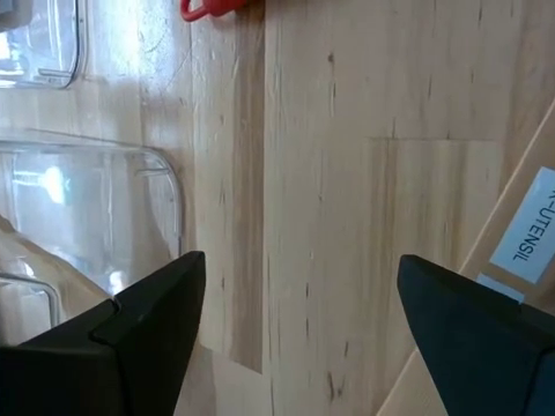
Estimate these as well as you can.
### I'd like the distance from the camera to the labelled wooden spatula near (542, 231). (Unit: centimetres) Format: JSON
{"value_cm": 9.9}

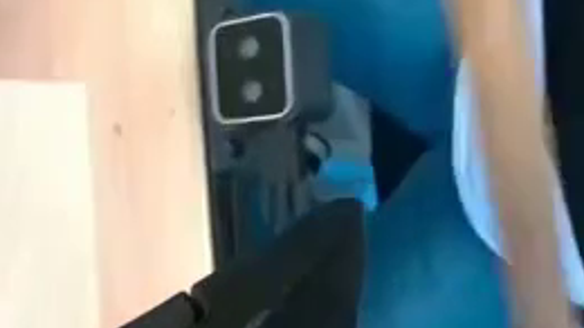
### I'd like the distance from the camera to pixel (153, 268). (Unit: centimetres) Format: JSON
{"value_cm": 31.6}

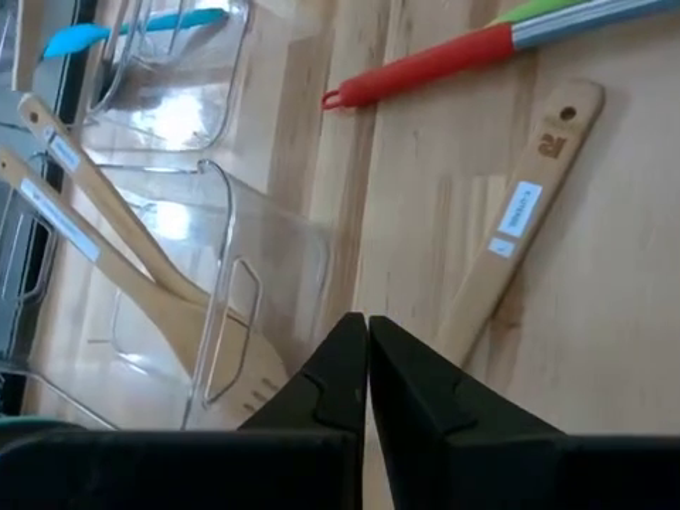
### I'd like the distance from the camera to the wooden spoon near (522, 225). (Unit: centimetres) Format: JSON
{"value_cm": 24.8}

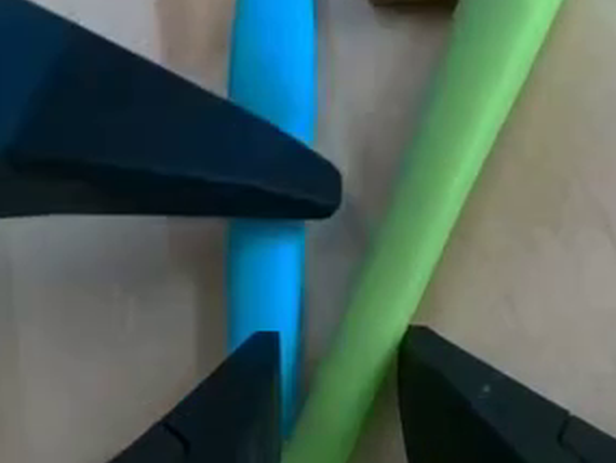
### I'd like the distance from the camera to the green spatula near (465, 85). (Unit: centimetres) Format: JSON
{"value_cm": 10.2}

